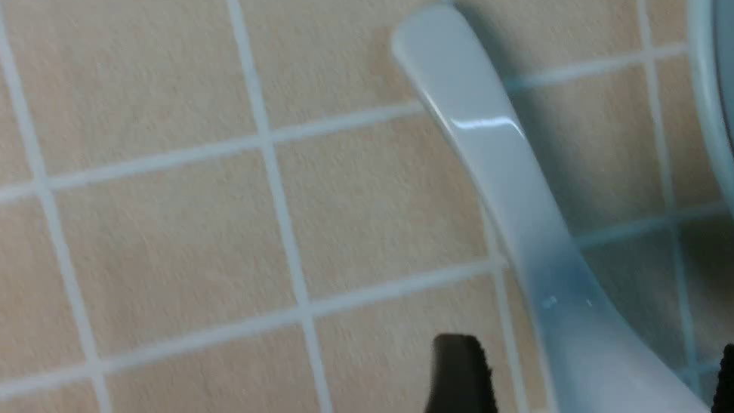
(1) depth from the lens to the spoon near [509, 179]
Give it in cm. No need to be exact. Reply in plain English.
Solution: The estimated depth of the spoon near [509, 179] from the camera is 15 cm.
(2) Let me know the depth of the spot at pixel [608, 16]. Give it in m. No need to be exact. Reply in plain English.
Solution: The distance between the lens and the spot at pixel [608, 16] is 0.16 m.
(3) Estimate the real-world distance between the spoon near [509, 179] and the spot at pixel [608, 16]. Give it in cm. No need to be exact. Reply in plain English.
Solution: The spot at pixel [608, 16] lies at a distance from the spoon near [509, 179] of about 5 cm.
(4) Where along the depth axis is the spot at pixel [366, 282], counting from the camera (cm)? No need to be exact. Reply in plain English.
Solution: The spot at pixel [366, 282] appears at a camera distance of 16 cm.
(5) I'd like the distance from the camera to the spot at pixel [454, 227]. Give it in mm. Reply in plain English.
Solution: The range from the camera to the spot at pixel [454, 227] is 160 mm.
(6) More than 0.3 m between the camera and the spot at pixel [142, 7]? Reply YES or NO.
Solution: NO.
